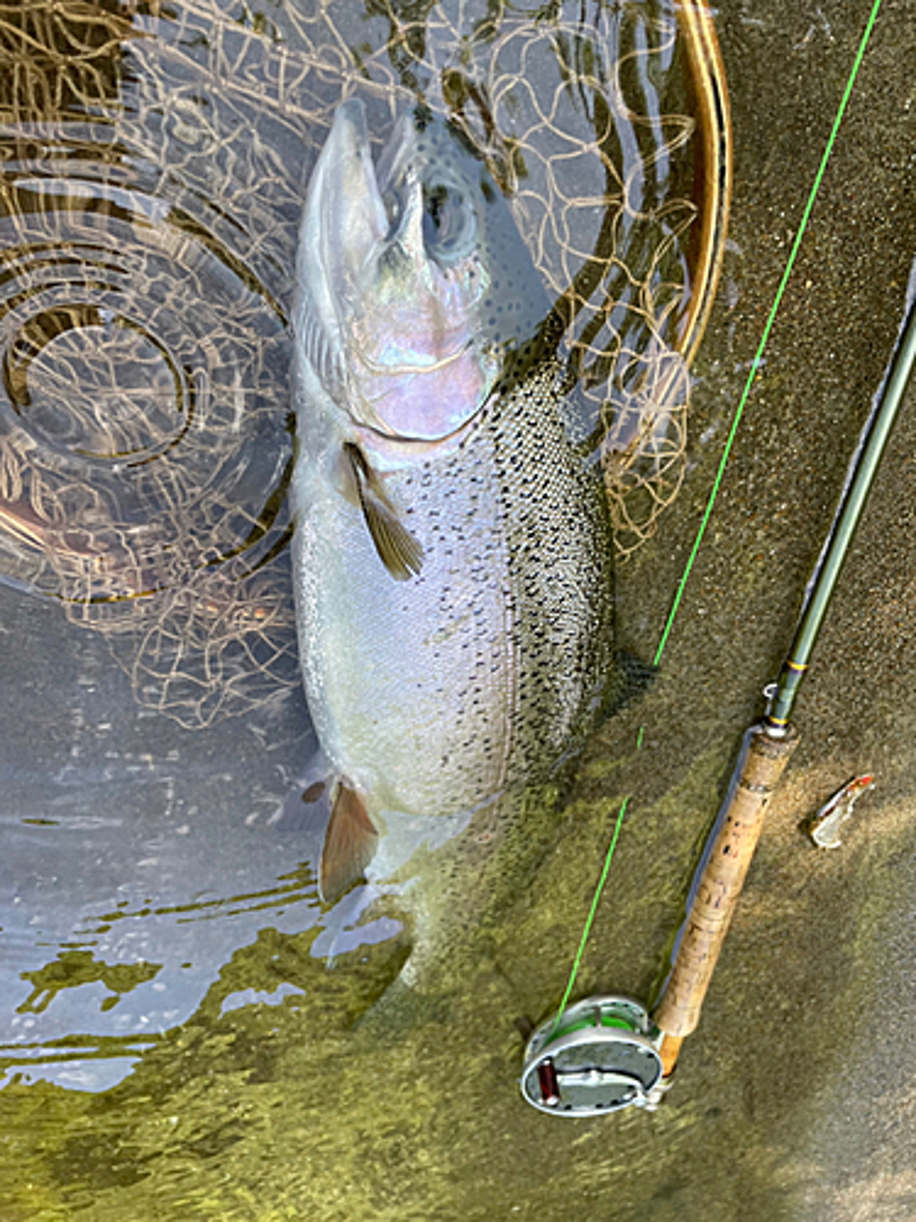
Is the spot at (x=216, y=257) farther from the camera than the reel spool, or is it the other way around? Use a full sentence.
Of the spot at (x=216, y=257) and the reel spool, the one with the larger depth is the reel spool.

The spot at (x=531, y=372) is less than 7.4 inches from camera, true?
no

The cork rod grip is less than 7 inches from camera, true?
no

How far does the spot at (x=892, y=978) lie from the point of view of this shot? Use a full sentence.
The spot at (x=892, y=978) has a depth from the camera of 21.2 inches.

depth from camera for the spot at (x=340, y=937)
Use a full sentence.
From the lens, the spot at (x=340, y=937) is about 16.9 inches away.

